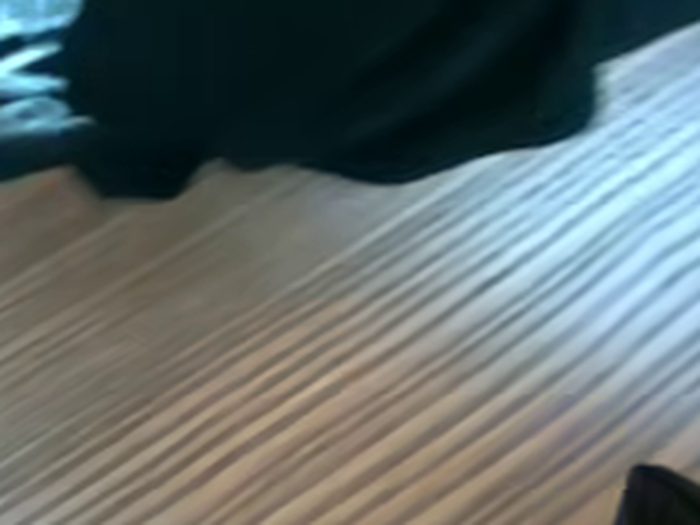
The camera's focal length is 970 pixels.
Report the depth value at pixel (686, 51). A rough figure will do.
0.26 meters

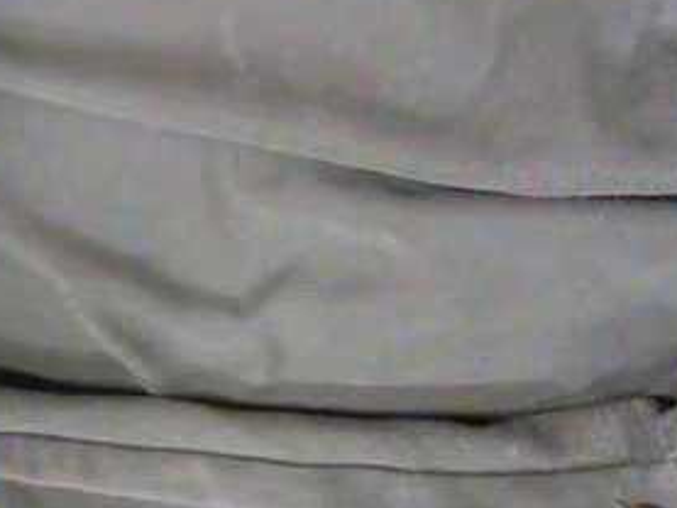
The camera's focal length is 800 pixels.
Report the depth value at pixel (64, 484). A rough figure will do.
0.29 meters

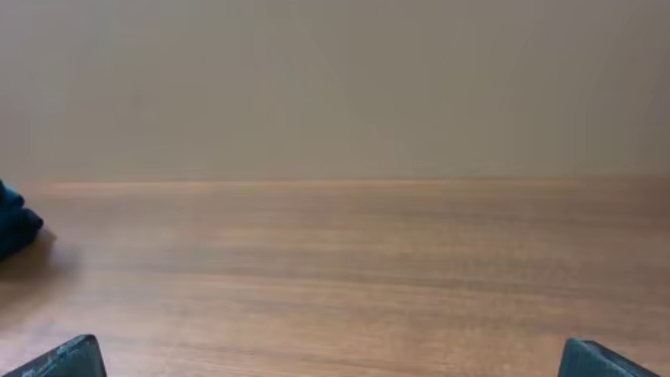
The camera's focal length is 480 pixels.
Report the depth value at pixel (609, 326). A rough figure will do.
0.35 meters

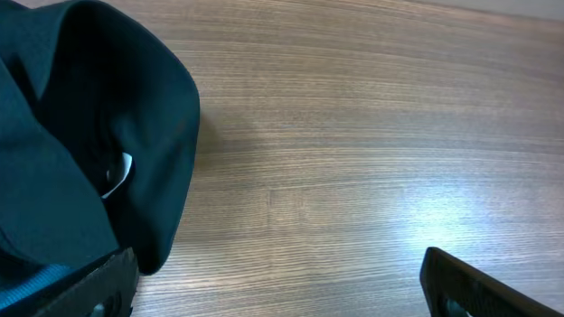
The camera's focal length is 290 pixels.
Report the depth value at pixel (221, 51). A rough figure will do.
0.35 meters

